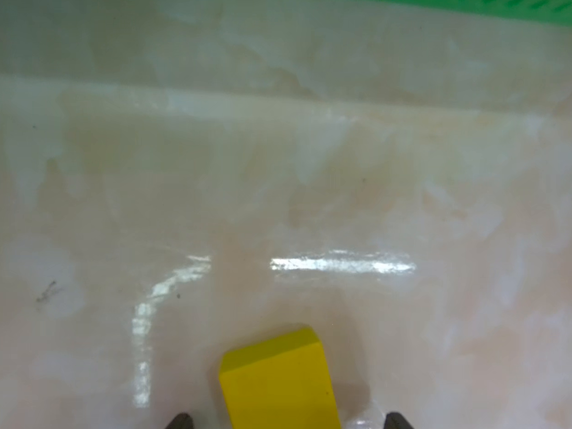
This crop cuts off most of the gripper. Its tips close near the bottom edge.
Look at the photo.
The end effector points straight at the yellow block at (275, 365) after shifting 0.4 cm left and 2.3 cm up.
